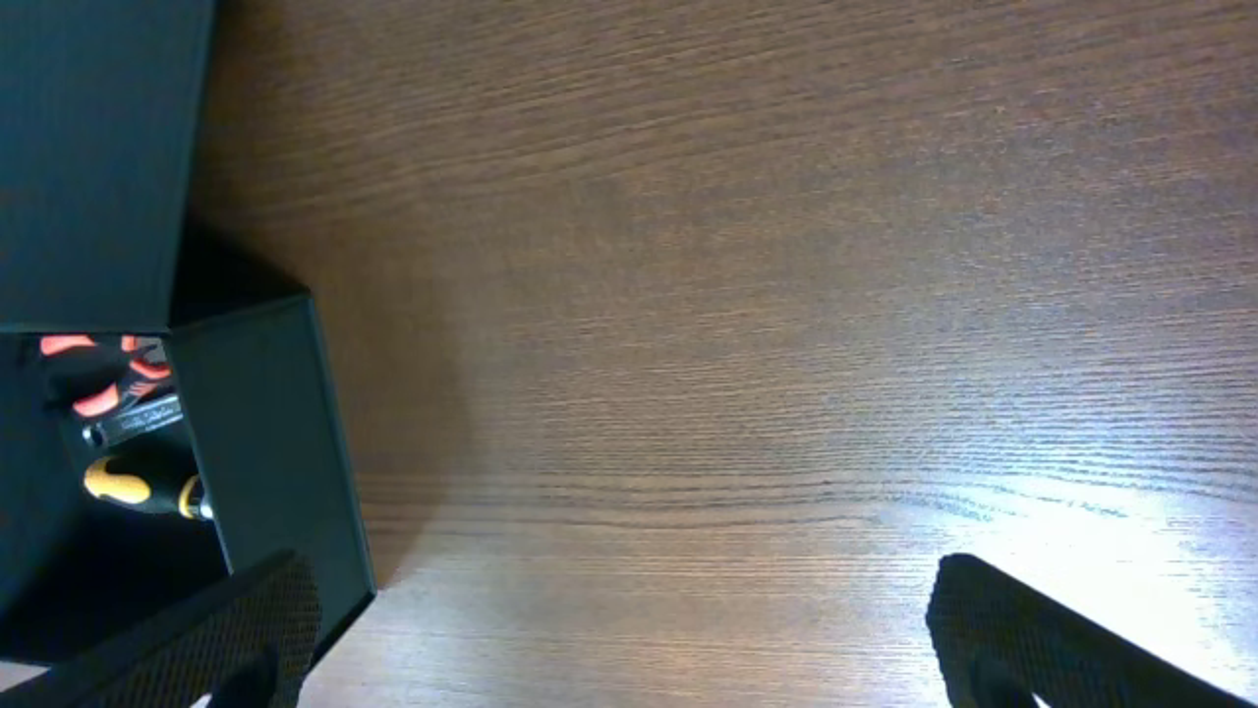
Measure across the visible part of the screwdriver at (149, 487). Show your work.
True span ≈ 2.6 cm
Opposite edges: (144, 512), (155, 464)
Span in pixels = √((155 - 144)² + (512 - 464)²) = 49 px
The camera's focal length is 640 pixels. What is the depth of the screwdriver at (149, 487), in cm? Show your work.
Distance from the camera = focal length × true span / span in pixels = 640 × 2.6 / 49 = 34.0 cm
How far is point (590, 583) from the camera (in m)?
0.330
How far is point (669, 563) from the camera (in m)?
0.316
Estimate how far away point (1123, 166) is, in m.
0.224
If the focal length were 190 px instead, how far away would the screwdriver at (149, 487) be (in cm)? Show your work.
Distance from the camera = focal length × true span / span in pixels = 190 × 2.6 / 49 = 10.1 cm
